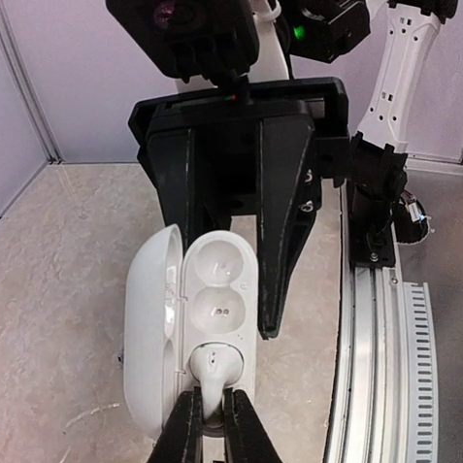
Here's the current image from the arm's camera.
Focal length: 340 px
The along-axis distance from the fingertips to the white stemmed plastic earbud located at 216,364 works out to 6 millimetres.
